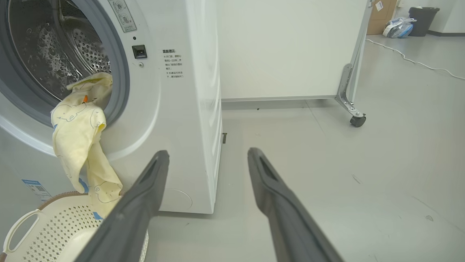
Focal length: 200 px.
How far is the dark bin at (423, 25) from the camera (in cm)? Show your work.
True span ≈ 25.4 cm
Opposite edges: (423, 36), (424, 7)
Span in the image = √((424 - 423)² + (36 - 7)²) = 29 px
Depth = focal length · true span / span in the image = 200 · 25.4 / 29 = 175.2 cm
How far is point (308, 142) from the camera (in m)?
0.836
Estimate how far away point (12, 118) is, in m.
0.474
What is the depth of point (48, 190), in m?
0.604
